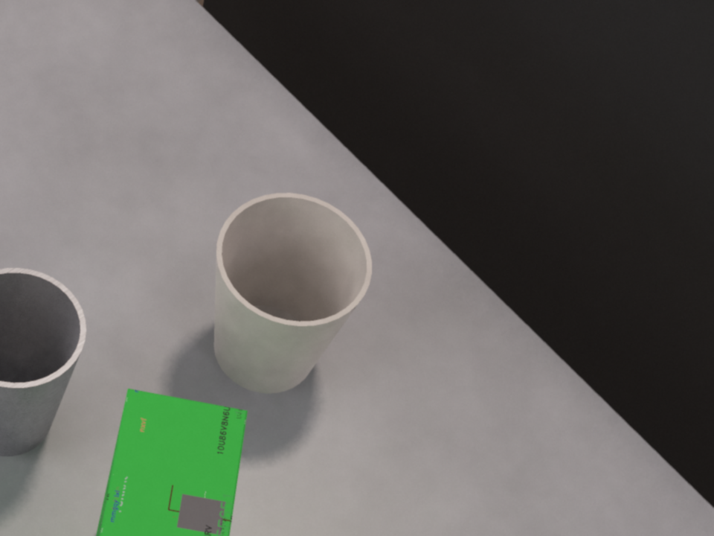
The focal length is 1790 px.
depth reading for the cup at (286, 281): 108 centimeters.
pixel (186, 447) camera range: 85 centimeters.
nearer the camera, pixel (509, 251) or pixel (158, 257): Pixel (158, 257).
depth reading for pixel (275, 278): 108 centimeters.
